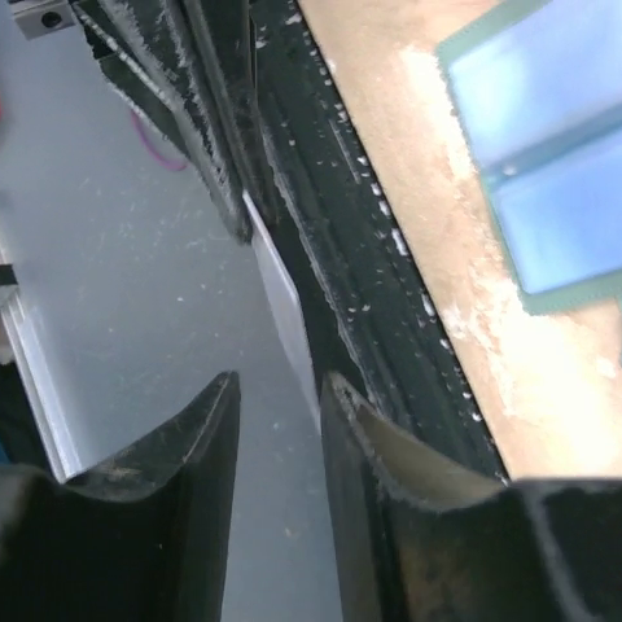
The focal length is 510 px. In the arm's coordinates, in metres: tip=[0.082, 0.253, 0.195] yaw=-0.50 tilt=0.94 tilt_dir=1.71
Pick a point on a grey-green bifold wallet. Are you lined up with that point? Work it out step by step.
Grey-green bifold wallet: at (568, 90)
Where the gripper would land if lowered vertically: (489, 307)
Error right in the image ≈ 0.034 m
Error up in the image ≈ 0.109 m
Image right, in the arm's axes = (cos(yaw), sin(yaw)) = (cos(-0.50), sin(-0.50)) = (0.878, -0.479)
Image up, in the arm's axes = (-sin(yaw), cos(yaw)) = (0.479, 0.878)
Move = error right × image right + error up × image up = 0.034 × (0.878, -0.479) + 0.109 × (0.479, 0.878) = (0.082, 0.079) m
New position = tip + move = (0.082, 0.253) + (0.082, 0.079) = (0.164, 0.332) m
Distance to move = √(0.082² + 0.079²) = 0.114 m
Lined up (within 0.02 m)? 0.114 ≥ 0.02, so no
